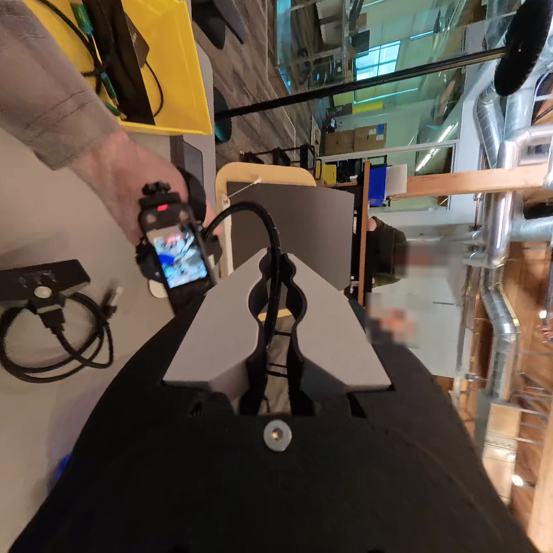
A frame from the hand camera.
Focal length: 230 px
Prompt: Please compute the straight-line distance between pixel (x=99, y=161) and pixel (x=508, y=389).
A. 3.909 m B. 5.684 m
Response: A

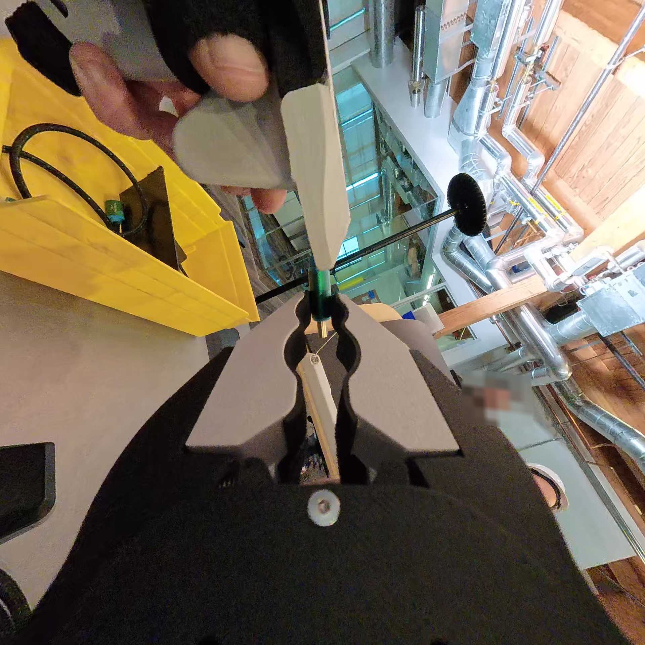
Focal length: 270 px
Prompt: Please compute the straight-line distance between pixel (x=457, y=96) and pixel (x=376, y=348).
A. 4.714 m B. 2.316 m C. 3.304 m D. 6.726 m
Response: A

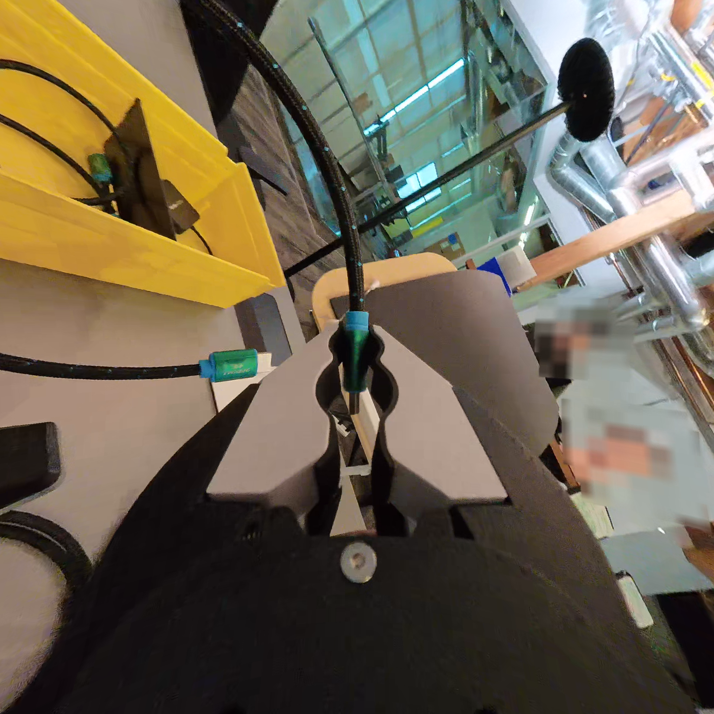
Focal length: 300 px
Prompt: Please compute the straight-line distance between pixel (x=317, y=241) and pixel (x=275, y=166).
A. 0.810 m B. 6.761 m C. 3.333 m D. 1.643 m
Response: A

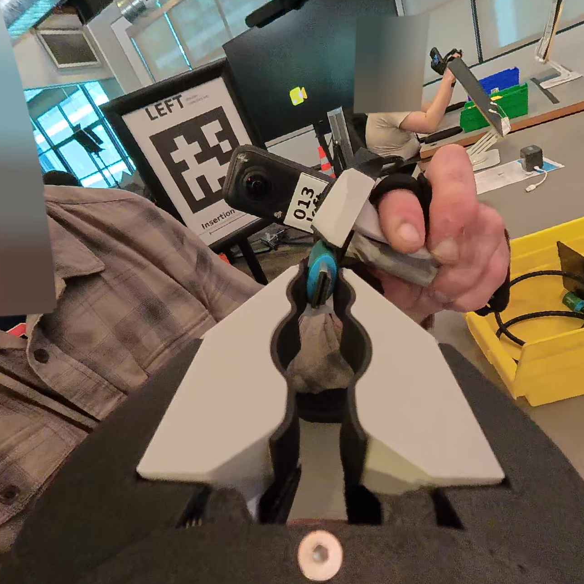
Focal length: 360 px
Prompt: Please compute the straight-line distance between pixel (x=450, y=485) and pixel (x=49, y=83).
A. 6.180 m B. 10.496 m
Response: A

